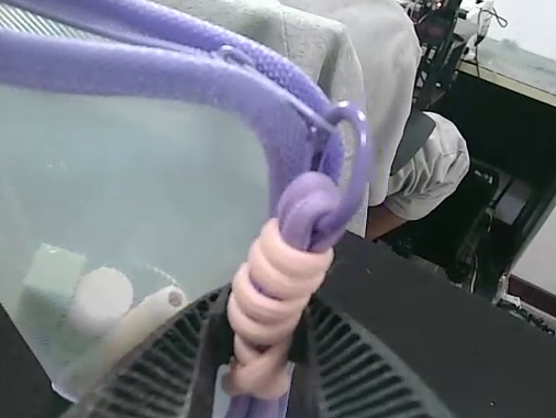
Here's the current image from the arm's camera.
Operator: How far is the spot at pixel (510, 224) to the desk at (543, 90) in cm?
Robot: Straight line: 58.4 cm.
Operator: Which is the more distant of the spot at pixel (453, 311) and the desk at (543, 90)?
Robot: It would be the desk at (543, 90).
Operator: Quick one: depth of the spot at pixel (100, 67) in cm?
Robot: Maybe 10.2 cm.
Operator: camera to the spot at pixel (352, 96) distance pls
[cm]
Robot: The spot at pixel (352, 96) sits about 50.2 cm away.
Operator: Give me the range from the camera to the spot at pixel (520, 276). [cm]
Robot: About 167.9 cm.
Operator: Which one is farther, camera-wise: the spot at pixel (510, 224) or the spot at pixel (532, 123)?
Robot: The spot at pixel (510, 224) is deeper.
